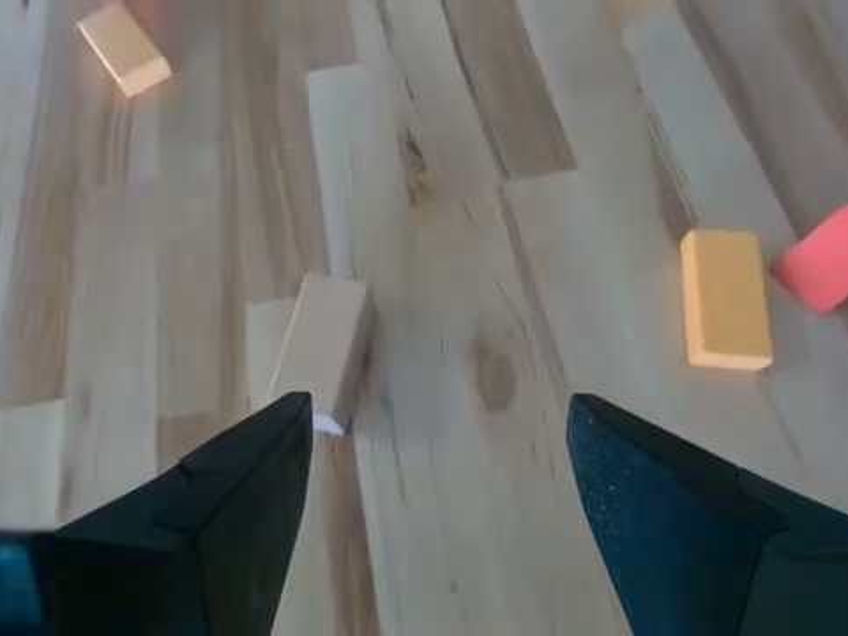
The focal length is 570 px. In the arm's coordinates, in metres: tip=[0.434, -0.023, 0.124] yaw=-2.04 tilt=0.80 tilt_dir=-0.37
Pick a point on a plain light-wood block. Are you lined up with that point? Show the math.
Plain light-wood block: at (129, 53)
Going straight down, the gripper lands at: (459, 513)
Error right in the image ≈ -0.182 m
Error up in the image ≈ 0.259 m
Image right, in the arm's axes = (cos(yaw), sin(yaw)) = (cos(-2.04), sin(-2.04)) = (-0.452, -0.892)
Image up, in the arm's axes = (-sin(yaw), cos(yaw)) = (0.892, -0.452)
Move = error right × image right + error up × image up = -0.182 × (-0.452, -0.892) + 0.259 × (0.892, -0.452) = (0.313, 0.045) m
New position = tip + move = (0.434, -0.023) + (0.313, 0.045) = (0.747, 0.022) m
Length of the move = √(0.313² + 0.045²) = 0.316 m
Lined up (within 0.02 m)? 0.316 ≥ 0.02, so no
